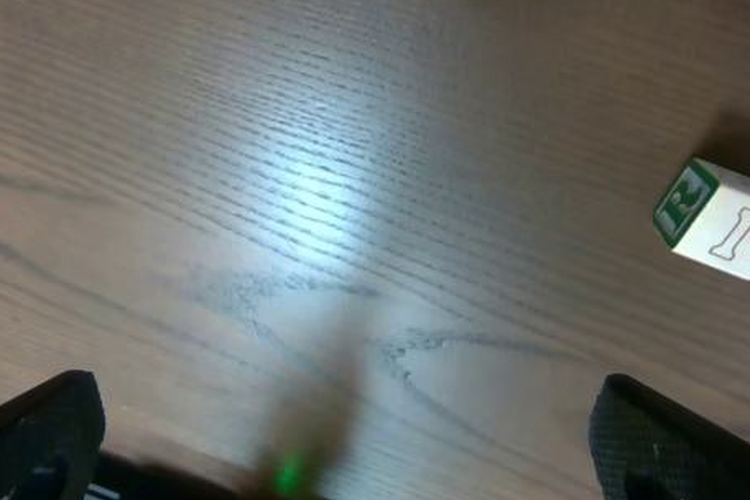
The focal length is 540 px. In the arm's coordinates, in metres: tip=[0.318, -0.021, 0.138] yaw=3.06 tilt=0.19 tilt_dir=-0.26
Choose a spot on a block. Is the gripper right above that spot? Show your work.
Block: at (726, 221)
Going straight down, the gripper lands at: (405, 149)
Offset right in the picture ≈ 0.115 m
Offset up in the picture ≈ -0.008 m
Picture right, in the arm's axes = (cos(yaw), sin(yaw)) = (cos(3.06), sin(3.06)) = (-0.997, 0.082)
Picture up, in the arm's axes = (-sin(yaw), cos(yaw)) = (-0.082, -0.997)
Move = offset right * picture right + offset up * picture up = 0.115 * (-0.997, 0.082) + (-0.008) * (-0.082, -0.997) = (-0.114, 0.017) m
Target = tip + move = (0.318, -0.021) + (-0.114, 0.017) = (0.204, -0.004) m
Length of the move = sqrt((-0.114)^2 + 0.017^2) = 0.115 m
Lined up (within 0.02 m)? 0.115 >= 0.02, so no
